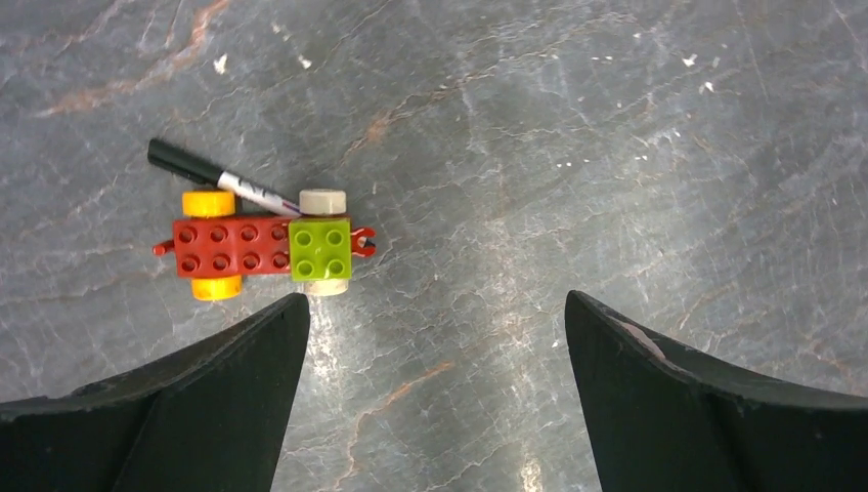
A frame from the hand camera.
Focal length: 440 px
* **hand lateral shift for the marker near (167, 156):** 153mm to the left
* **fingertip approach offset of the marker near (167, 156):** 119mm
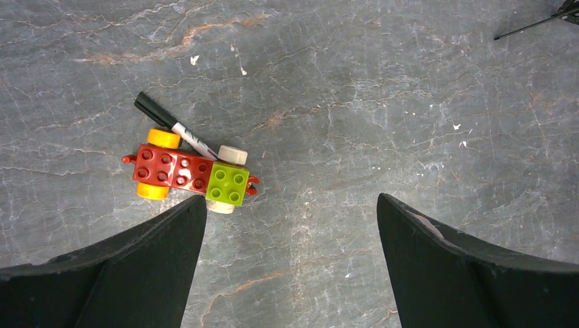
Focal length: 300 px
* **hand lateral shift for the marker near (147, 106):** 130mm to the left
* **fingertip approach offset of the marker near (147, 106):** 132mm
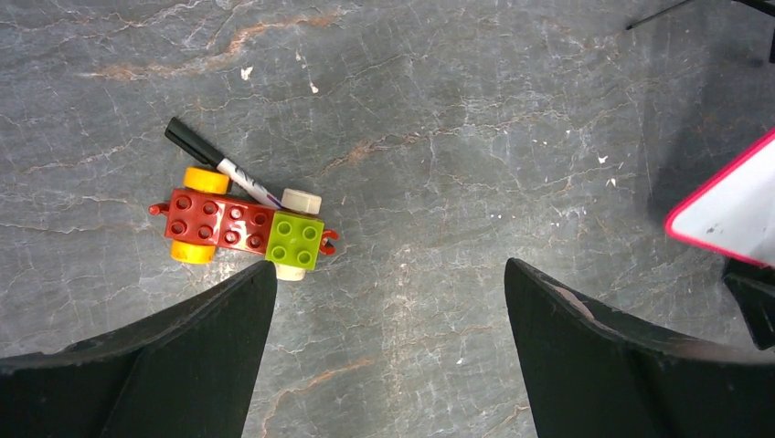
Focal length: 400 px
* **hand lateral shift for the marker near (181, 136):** 138mm to the left
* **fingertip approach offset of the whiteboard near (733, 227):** 122mm
